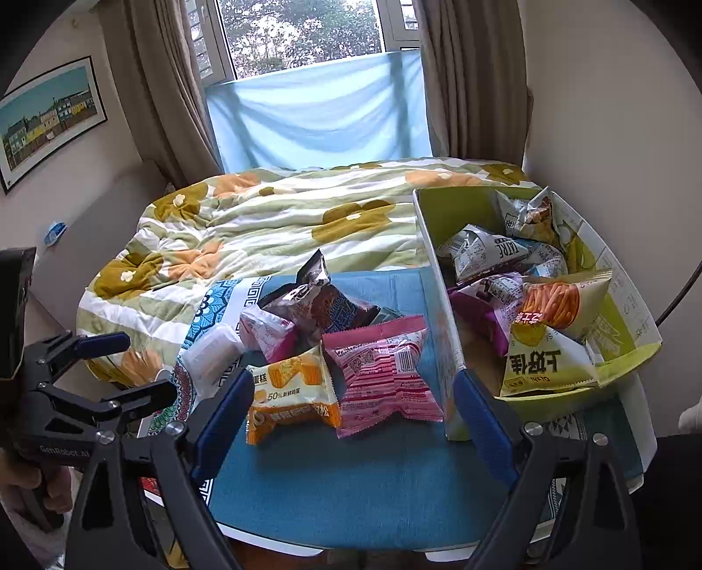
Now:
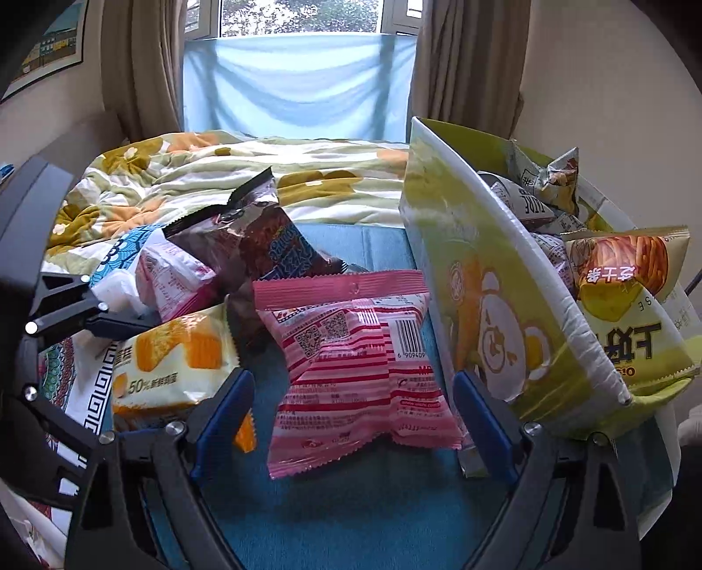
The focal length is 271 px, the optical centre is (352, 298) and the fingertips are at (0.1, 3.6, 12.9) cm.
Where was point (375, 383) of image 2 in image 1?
[387, 385]
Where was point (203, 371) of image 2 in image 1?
[313, 386]
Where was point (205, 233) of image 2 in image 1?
[288, 305]
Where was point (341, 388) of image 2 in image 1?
[371, 388]
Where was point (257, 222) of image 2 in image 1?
[319, 297]
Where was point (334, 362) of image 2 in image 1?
[367, 376]
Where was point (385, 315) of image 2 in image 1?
[393, 349]
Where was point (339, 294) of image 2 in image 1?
[371, 337]
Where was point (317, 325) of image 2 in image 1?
[359, 357]
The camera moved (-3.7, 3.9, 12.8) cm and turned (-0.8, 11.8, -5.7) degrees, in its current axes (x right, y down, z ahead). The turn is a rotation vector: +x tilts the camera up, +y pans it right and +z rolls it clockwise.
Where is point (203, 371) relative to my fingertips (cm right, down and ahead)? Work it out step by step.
Match in image 1: (313, 386)
Lens distortion: too large to triangulate
Depth ~ 12.7 cm
Right of the camera ~ -8.1 cm
Down from the camera ~ 3.9 cm
Offset = (right, down, depth) - fingertips = (-8.1, 3.9, 12.7) - (0.1, 3.6, 12.9) = (-8.2, 0.3, -0.2) cm
Would the fingertips close on that exact spot? no
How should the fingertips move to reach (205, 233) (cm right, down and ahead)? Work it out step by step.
Match in image 1: (288, 305)
Lens distortion: too large to triangulate
Depth ~ 16.5 cm
Right of the camera ~ -10.2 cm
Down from the camera ~ -4.5 cm
Offset = (right, down, depth) - fingertips = (-10.2, -4.5, 16.5) - (0.1, 3.6, 12.9) = (-10.3, -8.1, 3.6) cm
Would the fingertips close on that exact spot? no
